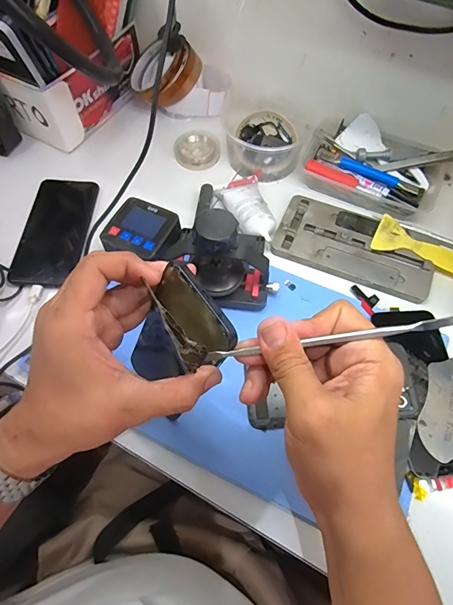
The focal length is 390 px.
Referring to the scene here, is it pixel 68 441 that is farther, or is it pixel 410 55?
pixel 410 55

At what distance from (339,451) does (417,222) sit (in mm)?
370

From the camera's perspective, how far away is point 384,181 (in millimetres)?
489

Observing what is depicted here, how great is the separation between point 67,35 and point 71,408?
21.33 inches

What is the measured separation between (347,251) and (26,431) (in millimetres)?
365

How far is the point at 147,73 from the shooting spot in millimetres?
556

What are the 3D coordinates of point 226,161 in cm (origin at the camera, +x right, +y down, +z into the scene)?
(0.0, -19.2, 53.6)

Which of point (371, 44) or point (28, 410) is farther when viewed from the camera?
point (371, 44)

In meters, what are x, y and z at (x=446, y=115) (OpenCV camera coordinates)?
(0.257, -0.219, 0.462)

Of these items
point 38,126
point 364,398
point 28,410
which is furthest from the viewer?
point 38,126

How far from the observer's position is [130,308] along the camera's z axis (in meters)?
0.289

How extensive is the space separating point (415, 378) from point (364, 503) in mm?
206

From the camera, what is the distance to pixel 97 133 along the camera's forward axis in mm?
560

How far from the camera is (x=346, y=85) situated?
0.498 metres

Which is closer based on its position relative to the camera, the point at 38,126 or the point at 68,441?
the point at 68,441

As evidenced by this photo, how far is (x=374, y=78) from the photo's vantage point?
1.565 ft

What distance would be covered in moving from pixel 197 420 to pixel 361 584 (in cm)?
18.7

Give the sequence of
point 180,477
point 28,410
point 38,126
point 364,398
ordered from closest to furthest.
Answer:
point 364,398 → point 28,410 → point 180,477 → point 38,126

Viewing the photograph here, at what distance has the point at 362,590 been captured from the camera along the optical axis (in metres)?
0.221

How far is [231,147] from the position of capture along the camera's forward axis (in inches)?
20.77

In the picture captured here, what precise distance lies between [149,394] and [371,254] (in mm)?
315

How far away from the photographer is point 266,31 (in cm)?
49.4

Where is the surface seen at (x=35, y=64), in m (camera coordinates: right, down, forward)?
(-0.214, -0.267, 0.442)
